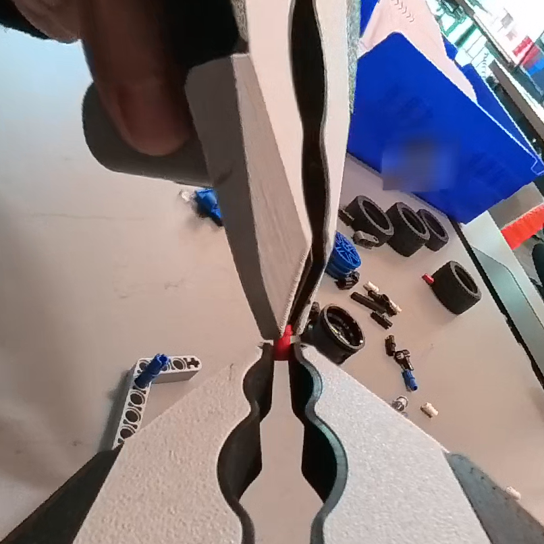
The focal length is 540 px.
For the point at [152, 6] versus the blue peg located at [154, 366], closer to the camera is the point at [152, 6].
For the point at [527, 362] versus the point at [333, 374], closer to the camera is the point at [333, 374].
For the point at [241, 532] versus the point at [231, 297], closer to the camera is the point at [241, 532].
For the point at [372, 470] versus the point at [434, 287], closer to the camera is the point at [372, 470].
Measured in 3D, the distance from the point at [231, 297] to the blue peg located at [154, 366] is 97 millimetres.
